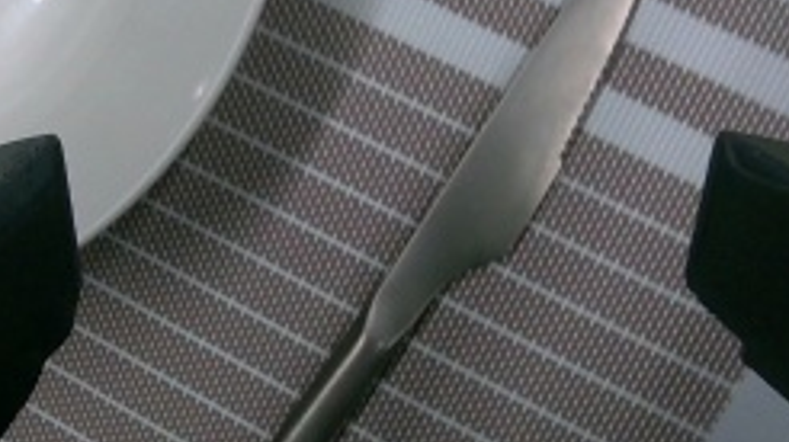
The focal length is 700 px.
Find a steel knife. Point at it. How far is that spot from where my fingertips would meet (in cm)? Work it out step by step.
Where the fingertips would meet: at (396, 201), depth ≈ 11.2 cm
Steel knife: at (489, 196), depth ≈ 16.5 cm
Ahead = object depth − fingertip depth = 16.5 − 11.2 = 5.3 cm
Right of the fingertips ≈ 2.7 cm
Down from the fingertips ≈ 0.0 cm
Straight-line distance = √(ahead² + right² + down²) = √(5.3² + 2.7² + 0.0²) = 5.9 cm
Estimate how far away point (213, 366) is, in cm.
17.9
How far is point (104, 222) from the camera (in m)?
0.146
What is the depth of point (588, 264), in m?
0.166
